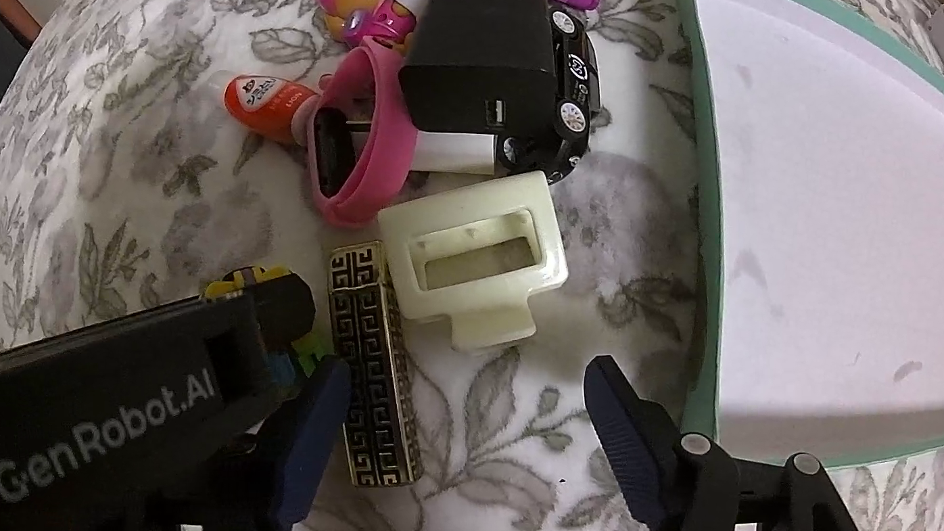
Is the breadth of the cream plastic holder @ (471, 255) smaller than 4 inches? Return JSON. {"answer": true}
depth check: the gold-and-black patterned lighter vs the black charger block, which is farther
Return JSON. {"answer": "gold-and-black patterned lighter"}
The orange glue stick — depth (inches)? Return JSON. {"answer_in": 5.8}
